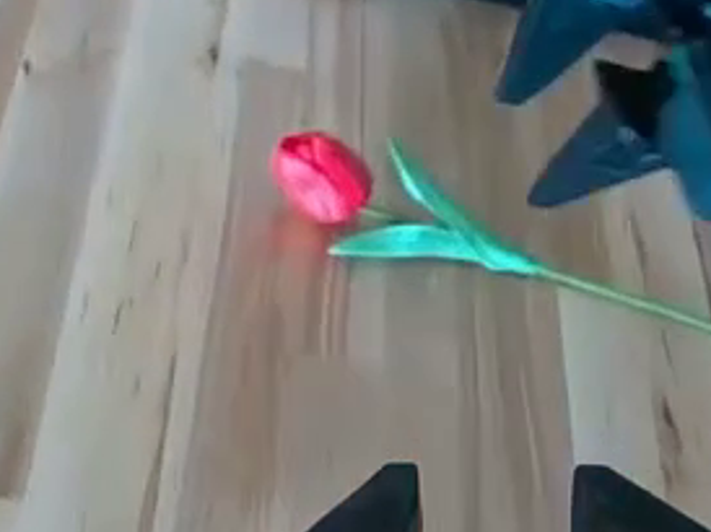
**Planning a pinch grasp on the red tulip at (323, 175): how wide is it in centimeters?**
Around 4.5 centimeters.

